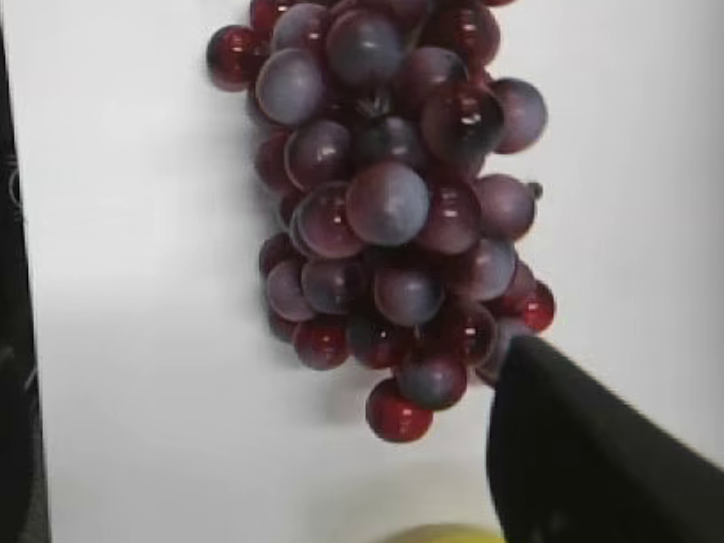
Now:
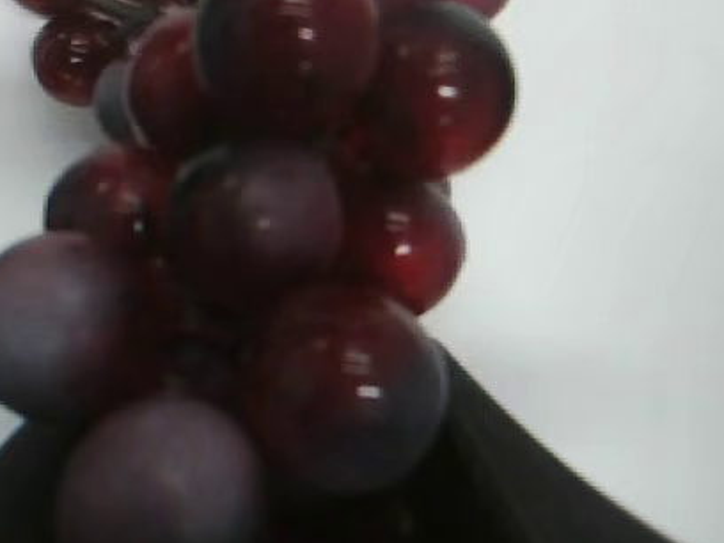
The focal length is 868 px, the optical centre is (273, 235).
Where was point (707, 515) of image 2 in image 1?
[694, 397]
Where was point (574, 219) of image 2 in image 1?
[571, 161]
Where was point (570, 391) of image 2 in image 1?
[581, 297]
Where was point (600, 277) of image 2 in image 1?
[594, 205]
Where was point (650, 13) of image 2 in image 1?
[607, 14]
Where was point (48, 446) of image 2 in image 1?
on the gripper
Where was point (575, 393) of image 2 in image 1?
[585, 298]
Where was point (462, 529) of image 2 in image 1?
on the gripper
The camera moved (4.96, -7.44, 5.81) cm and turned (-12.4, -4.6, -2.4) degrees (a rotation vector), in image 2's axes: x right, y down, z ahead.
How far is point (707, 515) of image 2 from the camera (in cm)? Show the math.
Match in image 1: (694, 397)
Lens distortion: small
With the camera's turn undone = (694, 397) rotated by (12.4, 4.6, 2.4) degrees = (771, 229)
Disparity in y = 229 - 515 = -286 px
Pixels from centre = 229 - 235 = -6 px
Depth = (focal length * move down - pixels from centre * move ahead) / disparity = (868 * (-7.44) - (-6) * 5.81) / (-286) = (-6457.92 - (-34.86)) / (-286) = -6423.06 / (-286) = 22.5 cm
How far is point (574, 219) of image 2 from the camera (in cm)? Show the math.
Match in image 1: (571, 161)
Lens distortion: small
With the camera's turn undone = (571, 161) rotated by (12.4, 4.6, 2.4) degrees = (673, -25)
Disparity in y = -25 - 219 = -244 px
Pixels from centre = -25 - 235 = -260 px
Depth = (focal length * move down - pixels from centre * move ahead) / disparity = (868 * (-7.44) - (-260) * 5.81) / (-244) = (-6457.92 - (-1510.6)) / (-244) = -4947.32 / (-244) = 20.3 cm
